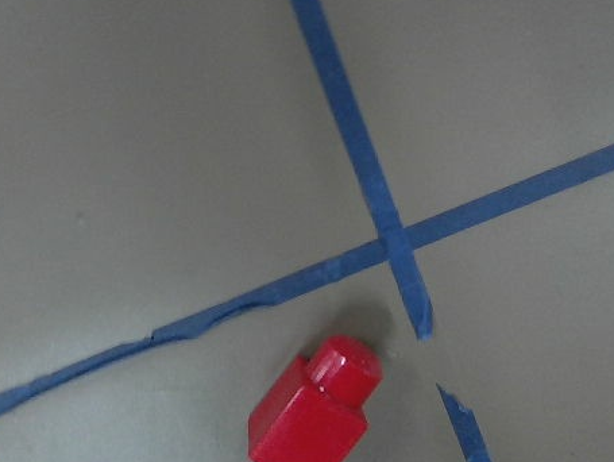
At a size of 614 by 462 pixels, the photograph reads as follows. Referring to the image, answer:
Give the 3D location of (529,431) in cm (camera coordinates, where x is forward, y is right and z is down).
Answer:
(27.5, 9.6, 8.7)

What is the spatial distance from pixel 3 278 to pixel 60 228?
1.25 inches

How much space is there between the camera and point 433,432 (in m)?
0.27

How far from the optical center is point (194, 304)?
0.25 metres

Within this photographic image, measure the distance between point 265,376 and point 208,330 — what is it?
0.102 feet

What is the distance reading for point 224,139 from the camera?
24.1cm

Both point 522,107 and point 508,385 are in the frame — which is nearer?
point 522,107

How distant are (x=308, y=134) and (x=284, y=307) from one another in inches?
2.75

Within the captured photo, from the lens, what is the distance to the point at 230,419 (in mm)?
263

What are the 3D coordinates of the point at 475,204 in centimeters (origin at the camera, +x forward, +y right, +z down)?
(25.4, 6.6, -1.0)

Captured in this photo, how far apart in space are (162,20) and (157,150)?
47mm

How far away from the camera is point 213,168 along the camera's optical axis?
0.797ft

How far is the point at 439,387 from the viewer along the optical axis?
26.7 cm

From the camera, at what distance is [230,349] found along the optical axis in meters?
0.26

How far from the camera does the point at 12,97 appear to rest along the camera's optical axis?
23.2cm

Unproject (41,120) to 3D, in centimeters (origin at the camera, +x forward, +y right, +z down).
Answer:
(23.4, -10.1, -4.2)

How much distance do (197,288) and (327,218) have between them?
5.9cm

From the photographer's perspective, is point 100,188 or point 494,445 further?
point 494,445

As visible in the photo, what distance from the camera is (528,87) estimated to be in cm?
24.6

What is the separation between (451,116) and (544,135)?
0.04 meters

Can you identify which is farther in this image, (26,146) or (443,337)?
(443,337)
